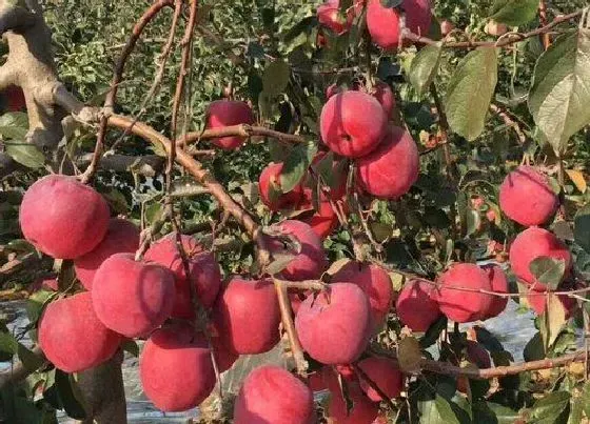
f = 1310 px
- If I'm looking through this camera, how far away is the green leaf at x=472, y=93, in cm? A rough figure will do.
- Close to 119 cm.
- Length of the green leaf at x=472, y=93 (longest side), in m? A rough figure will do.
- It's about 0.08 m long.
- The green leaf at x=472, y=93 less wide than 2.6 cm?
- No.
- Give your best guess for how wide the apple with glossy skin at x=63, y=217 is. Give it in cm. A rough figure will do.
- I'd put it at 8 cm.
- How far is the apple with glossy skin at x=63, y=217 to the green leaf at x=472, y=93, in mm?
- It comes to 389 mm.
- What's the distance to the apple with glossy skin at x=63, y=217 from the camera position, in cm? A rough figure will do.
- 119 cm from the camera.
